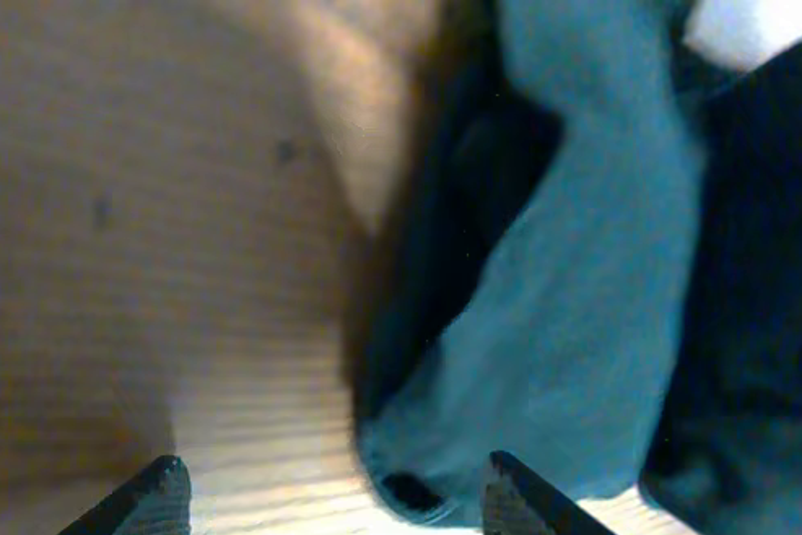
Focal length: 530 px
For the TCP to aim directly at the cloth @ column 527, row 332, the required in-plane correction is 0.051m to the right and 0.007m up.
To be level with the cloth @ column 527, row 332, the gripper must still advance 0.042m.
